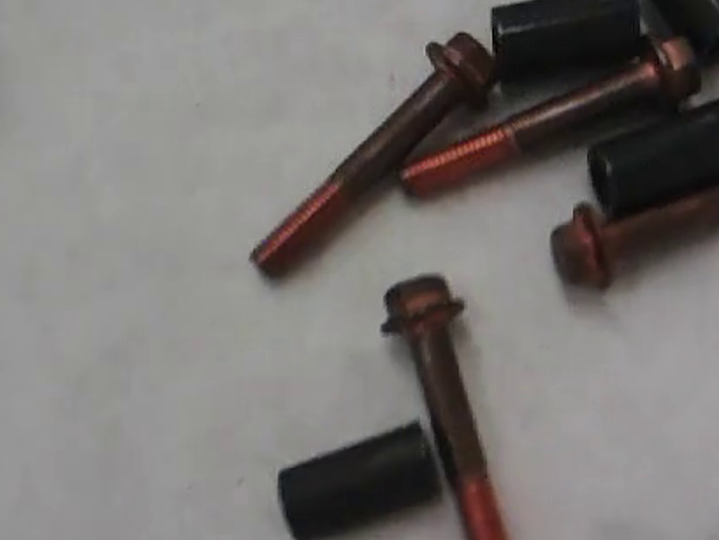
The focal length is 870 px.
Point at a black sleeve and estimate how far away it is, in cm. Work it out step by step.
Pixel: (363, 482)
Opposite edges: (283, 511), (434, 457)
Size in the image = √((434 − 283)² + (511 − 457)²) = 160 px
True size ≈ 3.5 cm
Depth = focal length × true size ÷ size in the image = 870 × 3.5 ÷ 160 = 19.0 cm
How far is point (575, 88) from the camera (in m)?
0.217
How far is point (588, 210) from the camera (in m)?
0.200
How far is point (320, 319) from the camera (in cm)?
20.8
